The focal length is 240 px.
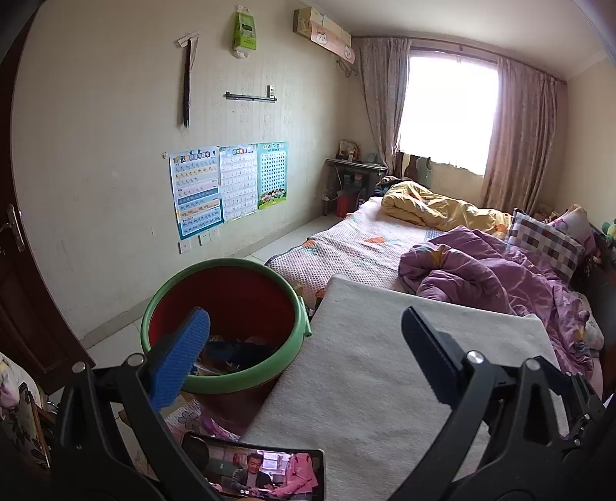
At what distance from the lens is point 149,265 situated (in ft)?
4.24

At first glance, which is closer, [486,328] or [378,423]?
[378,423]

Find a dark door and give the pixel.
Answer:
[19, 251]

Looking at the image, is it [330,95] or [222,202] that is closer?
[222,202]

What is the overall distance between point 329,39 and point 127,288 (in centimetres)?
267.9

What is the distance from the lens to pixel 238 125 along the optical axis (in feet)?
5.14

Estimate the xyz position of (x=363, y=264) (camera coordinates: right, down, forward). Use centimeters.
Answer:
(28.9, 11.2, 117.3)

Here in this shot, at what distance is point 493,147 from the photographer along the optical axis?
190.1 cm

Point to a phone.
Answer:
(262, 474)

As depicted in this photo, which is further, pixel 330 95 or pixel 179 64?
pixel 330 95

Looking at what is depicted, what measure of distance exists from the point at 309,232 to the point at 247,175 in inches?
40.38

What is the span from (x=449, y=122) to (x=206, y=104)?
2560 mm

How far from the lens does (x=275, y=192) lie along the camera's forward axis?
2.20m

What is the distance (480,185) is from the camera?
7.266 feet

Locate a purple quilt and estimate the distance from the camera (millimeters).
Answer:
[481, 274], 730 millimeters

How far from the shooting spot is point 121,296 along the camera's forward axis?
1.14m

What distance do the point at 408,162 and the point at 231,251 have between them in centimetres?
225.0

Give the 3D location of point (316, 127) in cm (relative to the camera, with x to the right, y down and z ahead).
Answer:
(10.7, -125.9, 240.4)

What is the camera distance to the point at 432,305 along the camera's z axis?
16.35 inches

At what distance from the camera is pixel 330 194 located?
9.913ft
